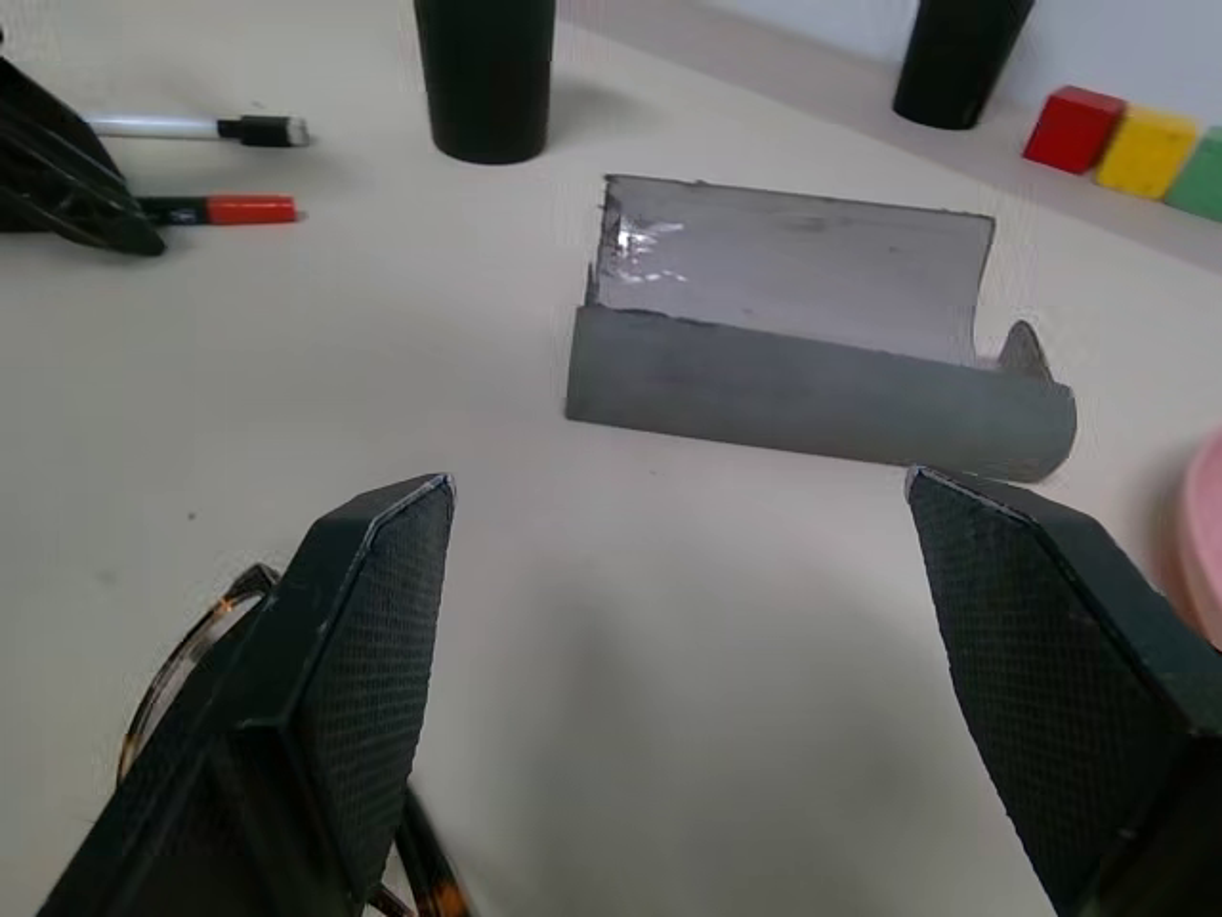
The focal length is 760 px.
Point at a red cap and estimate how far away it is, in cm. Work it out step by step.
Position in the image: (226, 209)
Edges: (209, 210), (294, 210)
Span in pixels = 294 - 209 = 85 px
Actual span ~ 3.2 cm
Distance = focal length * actual span / span in pixels = 760 * 3.2 / 85 = 28.6 cm
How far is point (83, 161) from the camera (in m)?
0.263
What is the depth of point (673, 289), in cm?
29.4
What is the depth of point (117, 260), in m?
0.277
